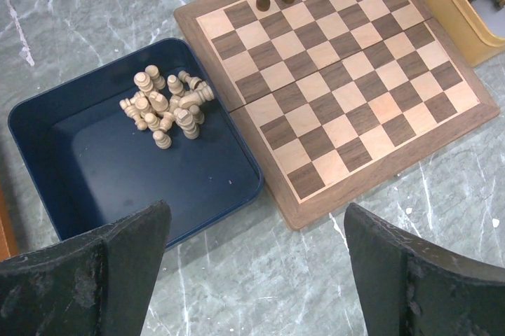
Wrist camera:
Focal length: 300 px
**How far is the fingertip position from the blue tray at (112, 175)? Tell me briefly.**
Roughly 24.3cm.

